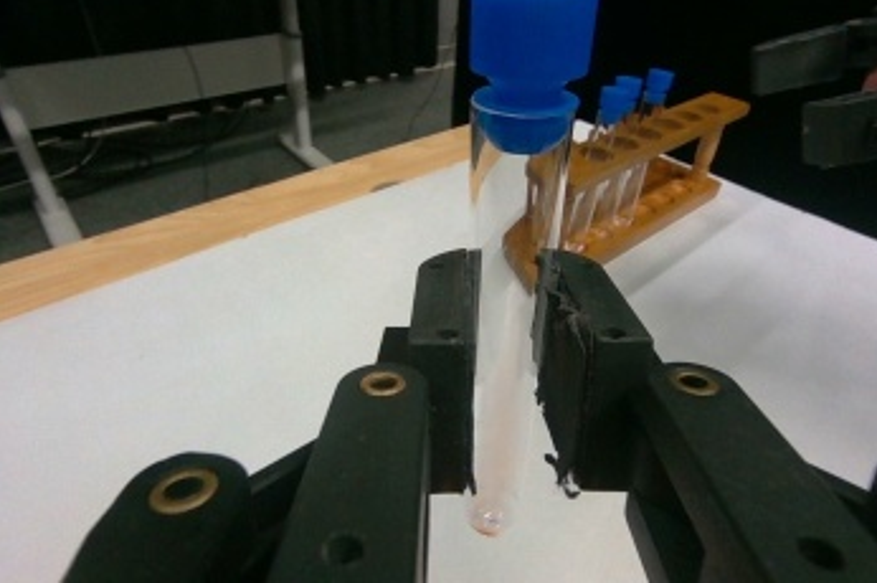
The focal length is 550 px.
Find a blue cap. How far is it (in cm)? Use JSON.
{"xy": [533, 11], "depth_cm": 5.8}
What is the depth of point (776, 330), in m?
0.358
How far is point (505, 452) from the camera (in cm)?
9.4
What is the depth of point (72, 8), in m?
1.540
